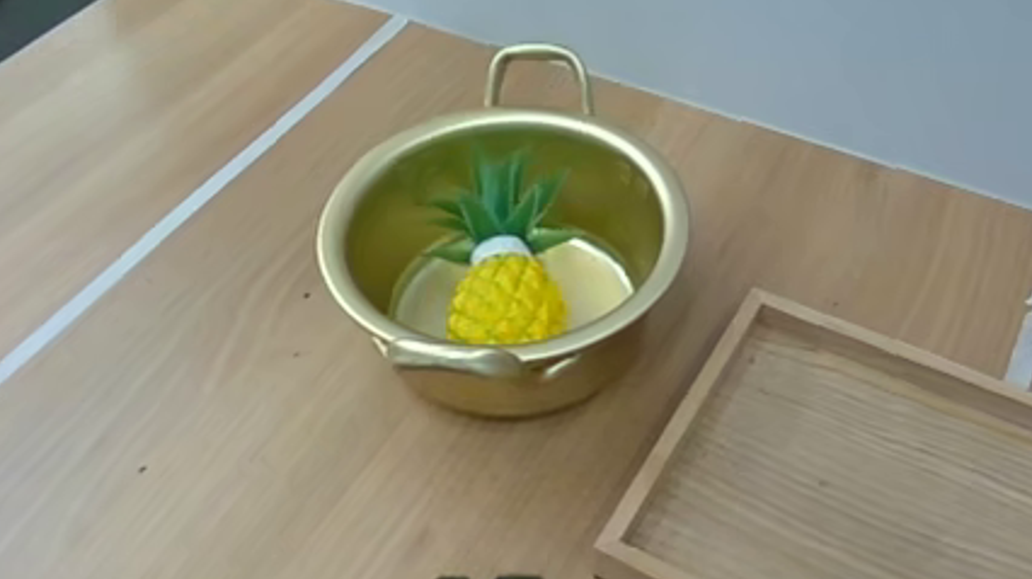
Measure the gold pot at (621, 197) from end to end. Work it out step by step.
Physical size: about 15.9 cm
Endpoints: (414, 129), (619, 371)
Apparent size = sqrt((619 - 414)^2 + (371 - 129)^2) = 317 px
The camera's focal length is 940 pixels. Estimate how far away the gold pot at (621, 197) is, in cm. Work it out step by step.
Distance = focal length * physical size / apparent size = 940 * 15.9 / 317 = 47.1 cm
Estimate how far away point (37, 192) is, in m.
0.550
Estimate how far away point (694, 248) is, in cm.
50.9
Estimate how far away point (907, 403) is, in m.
0.430
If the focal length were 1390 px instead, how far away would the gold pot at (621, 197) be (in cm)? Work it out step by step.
Distance = focal length * physical size / apparent size = 1390 * 15.9 / 317 = 69.7 cm
